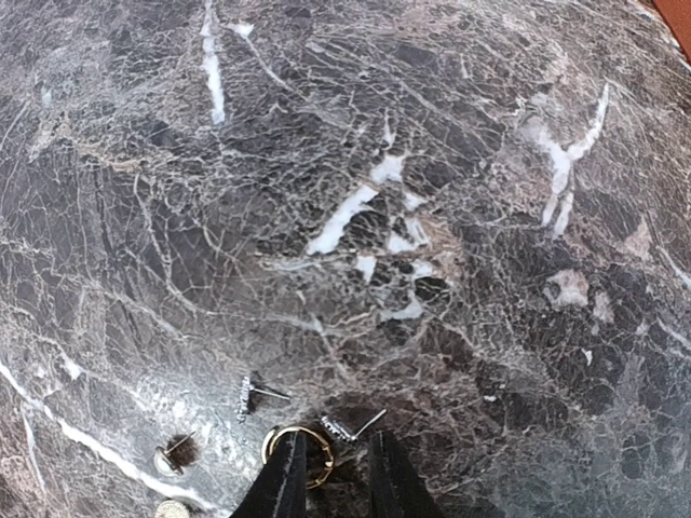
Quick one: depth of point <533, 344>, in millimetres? 96 millimeters.
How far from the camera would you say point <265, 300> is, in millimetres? 104 millimeters.
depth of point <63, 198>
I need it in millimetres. 114 millimeters.
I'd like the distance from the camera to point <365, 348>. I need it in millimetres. 100 millimeters.
